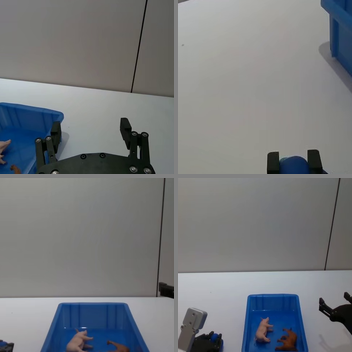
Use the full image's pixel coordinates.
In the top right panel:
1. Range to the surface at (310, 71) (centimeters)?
27.7 cm
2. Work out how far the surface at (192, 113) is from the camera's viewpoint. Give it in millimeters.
257 mm
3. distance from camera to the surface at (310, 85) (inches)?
10.4 in
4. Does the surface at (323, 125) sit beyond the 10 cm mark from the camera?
Yes
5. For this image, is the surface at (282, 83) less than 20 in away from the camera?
Yes
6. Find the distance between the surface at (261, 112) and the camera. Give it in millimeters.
250 mm
